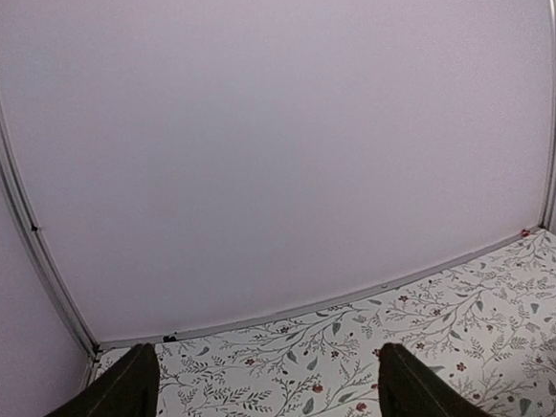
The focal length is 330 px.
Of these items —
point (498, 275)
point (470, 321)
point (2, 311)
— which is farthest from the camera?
point (498, 275)

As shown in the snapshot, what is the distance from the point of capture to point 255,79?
471 mm

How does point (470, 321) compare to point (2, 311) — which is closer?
point (2, 311)

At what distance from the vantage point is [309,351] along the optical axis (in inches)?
20.29

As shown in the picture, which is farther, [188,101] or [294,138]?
[294,138]

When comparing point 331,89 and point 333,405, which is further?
point 331,89

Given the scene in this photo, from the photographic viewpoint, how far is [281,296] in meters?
0.626

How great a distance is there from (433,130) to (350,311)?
1.235 ft

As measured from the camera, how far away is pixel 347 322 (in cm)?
56.4

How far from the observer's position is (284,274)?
1.995 feet

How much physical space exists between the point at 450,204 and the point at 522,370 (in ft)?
1.212

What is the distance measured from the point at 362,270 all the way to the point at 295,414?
0.325 meters

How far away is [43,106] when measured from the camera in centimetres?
41.4

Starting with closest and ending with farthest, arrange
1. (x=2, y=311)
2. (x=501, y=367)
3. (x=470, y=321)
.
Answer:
(x=2, y=311) → (x=501, y=367) → (x=470, y=321)

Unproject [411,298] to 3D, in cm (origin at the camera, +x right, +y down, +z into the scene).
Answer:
(26.2, 17.7, 58.7)

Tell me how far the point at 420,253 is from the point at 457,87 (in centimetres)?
35.4

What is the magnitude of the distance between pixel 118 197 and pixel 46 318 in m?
0.276

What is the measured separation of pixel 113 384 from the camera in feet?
0.220

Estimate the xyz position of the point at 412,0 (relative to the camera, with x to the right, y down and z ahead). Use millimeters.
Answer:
(242, -363, 461)

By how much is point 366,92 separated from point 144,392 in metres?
0.530

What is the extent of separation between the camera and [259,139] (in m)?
0.508

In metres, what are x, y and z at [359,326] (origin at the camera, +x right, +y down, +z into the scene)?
(0.147, 0.212, 0.550)

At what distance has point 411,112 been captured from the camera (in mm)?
538
